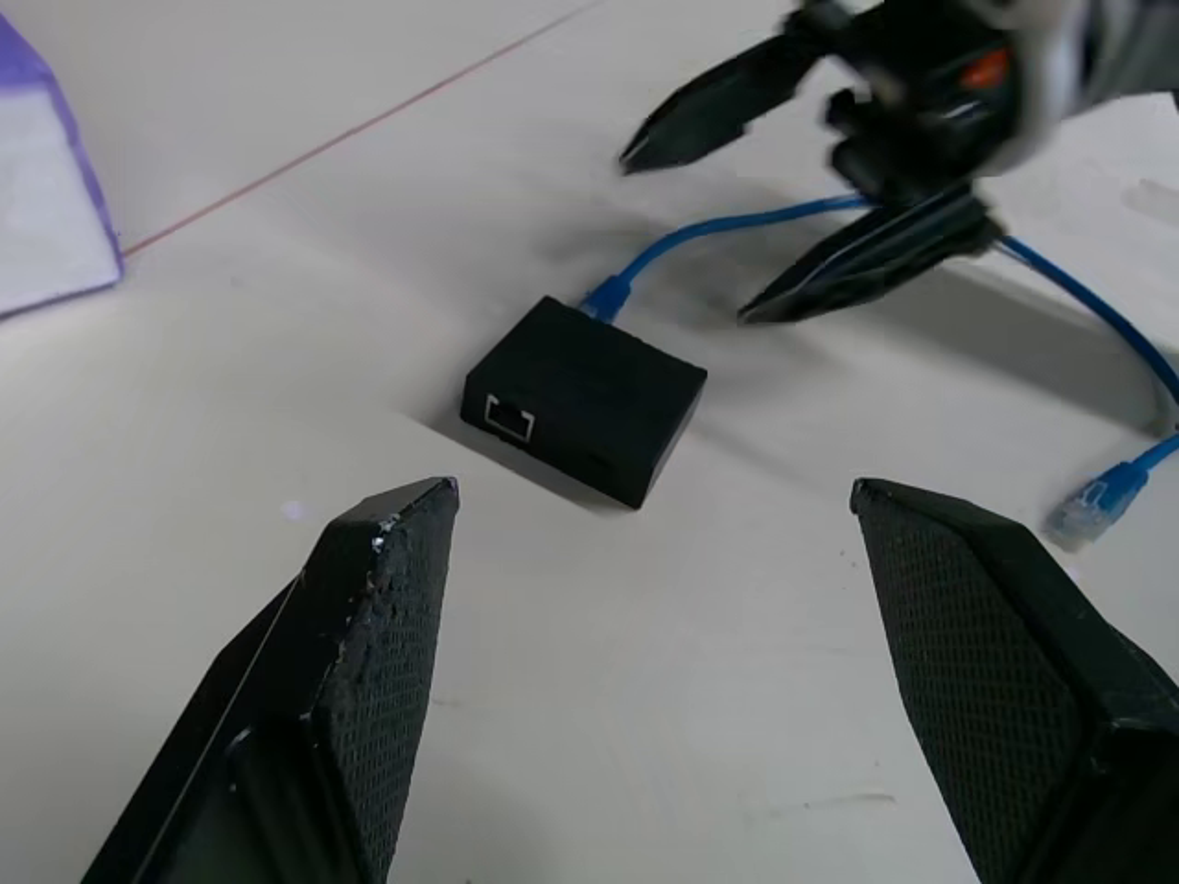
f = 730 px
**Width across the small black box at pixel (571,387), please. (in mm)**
Around 55 mm.

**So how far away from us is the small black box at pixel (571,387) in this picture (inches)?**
Around 7.6 in.

